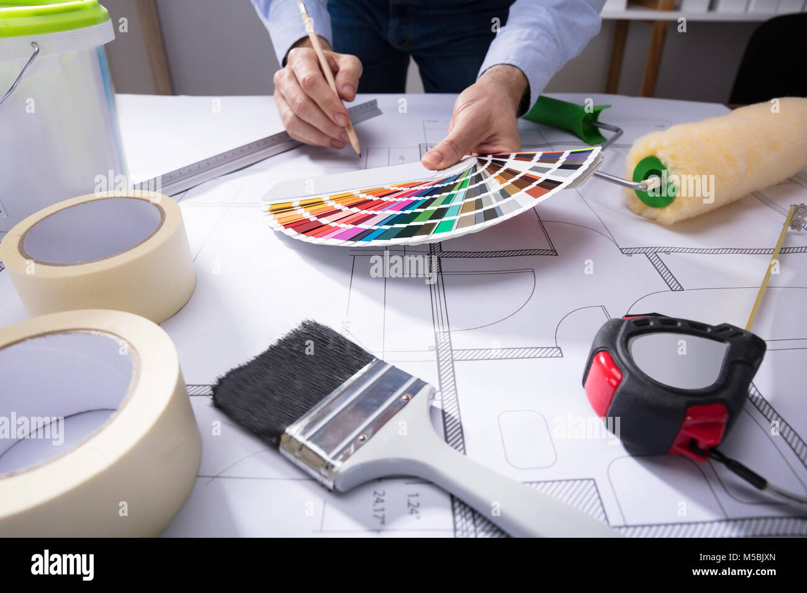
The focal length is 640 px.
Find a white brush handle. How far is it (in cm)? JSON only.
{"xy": [462, 477], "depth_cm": 27.9}
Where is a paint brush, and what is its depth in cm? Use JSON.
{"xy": [374, 428], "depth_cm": 29.5}
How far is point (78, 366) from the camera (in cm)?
30.8
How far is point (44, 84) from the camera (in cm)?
40.1
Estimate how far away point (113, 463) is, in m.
0.253
